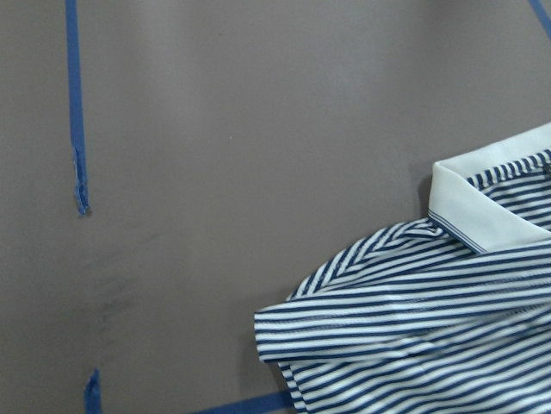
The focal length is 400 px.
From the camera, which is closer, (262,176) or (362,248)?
(362,248)

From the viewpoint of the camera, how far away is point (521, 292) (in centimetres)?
25.2

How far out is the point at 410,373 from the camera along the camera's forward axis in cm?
24.0

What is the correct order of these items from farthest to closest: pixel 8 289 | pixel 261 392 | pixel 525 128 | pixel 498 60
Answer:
pixel 498 60 → pixel 525 128 → pixel 8 289 → pixel 261 392

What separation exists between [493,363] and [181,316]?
19.6 centimetres

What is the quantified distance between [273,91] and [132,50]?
12.4 centimetres

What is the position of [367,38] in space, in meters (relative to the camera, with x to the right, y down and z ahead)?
(0.077, -0.144, 0.337)

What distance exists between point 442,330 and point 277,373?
0.105 m

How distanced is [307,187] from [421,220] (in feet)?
0.269

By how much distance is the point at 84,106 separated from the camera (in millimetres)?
312

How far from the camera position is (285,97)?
1.037ft

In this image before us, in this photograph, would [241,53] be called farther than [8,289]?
Yes

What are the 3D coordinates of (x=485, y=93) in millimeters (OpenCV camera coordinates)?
(167, -92, 319)

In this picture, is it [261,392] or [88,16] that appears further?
[88,16]

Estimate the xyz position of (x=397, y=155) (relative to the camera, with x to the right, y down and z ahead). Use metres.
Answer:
(0.091, -0.040, 0.299)

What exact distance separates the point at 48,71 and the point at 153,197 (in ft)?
0.484

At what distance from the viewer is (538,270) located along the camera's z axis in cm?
25.5

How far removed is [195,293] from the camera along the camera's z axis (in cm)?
26.2

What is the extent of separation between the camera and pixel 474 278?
0.257 m

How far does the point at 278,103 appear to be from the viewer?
0.314 meters

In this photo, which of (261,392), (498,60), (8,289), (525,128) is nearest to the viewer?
(261,392)

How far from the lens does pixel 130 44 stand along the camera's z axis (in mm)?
333

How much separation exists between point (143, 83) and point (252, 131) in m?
0.099
